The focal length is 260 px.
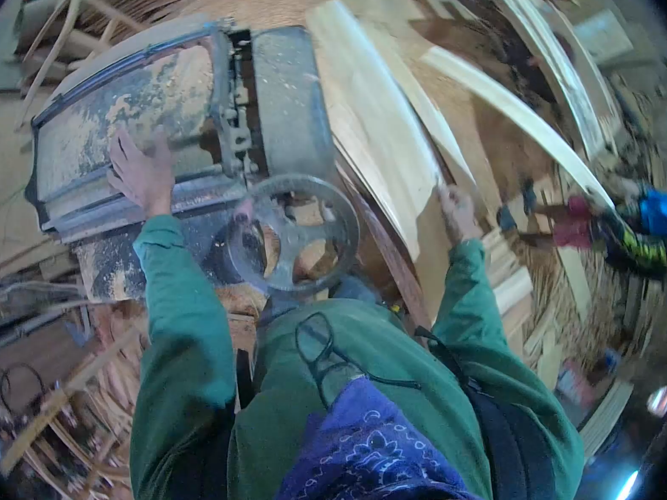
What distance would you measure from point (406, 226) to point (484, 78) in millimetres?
905

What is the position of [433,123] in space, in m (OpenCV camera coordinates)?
(0.543, -0.667, 1.207)

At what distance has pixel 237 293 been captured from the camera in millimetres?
1206

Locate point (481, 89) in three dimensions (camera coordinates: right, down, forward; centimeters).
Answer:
(63.7, -66.6, 82.0)

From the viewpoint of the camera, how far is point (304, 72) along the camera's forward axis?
380 millimetres

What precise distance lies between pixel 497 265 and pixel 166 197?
4.450 feet

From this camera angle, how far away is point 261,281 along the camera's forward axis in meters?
0.442

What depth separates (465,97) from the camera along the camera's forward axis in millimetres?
1196

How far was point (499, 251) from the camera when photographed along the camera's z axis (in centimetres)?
113.5

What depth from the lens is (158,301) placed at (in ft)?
0.988

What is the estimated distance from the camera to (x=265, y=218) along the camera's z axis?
40.9cm

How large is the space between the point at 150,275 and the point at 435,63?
49.55 inches

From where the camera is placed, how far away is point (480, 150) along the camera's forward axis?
4.317 feet

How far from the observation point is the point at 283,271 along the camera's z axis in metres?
0.458

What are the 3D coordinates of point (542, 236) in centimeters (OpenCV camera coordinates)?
(155.7, -7.7, 147.5)
